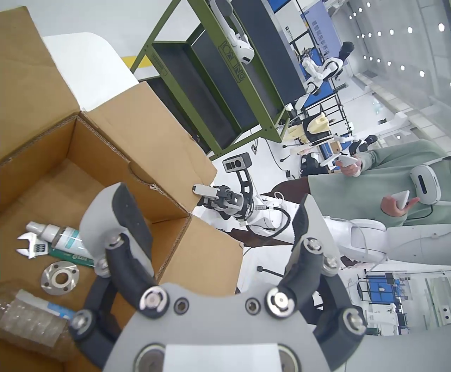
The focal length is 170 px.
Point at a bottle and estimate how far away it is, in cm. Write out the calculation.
Pixel: (65, 239)
Opposite edges: (57, 248), (64, 227)
Size in the image = √((64 - 57)² + (248 - 227)²) = 22 px
Actual size ≈ 3.7 cm
Distance = focal length · actual size / size in the image = 170 · 3.7 / 22 = 28.6 cm
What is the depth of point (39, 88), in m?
0.175
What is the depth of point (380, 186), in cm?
68.8
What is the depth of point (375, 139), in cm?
316.0
